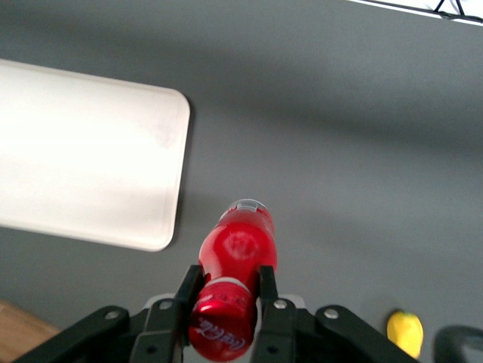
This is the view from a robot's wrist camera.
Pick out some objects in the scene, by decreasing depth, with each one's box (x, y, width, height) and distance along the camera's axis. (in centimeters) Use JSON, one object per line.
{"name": "black curved handle", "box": [434, 326, 49, 37], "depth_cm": 52.8}
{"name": "yellow toy lemon", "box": [386, 310, 37, 48], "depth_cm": 49.0}
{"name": "white rectangular tray", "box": [0, 60, 189, 191], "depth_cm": 47.7}

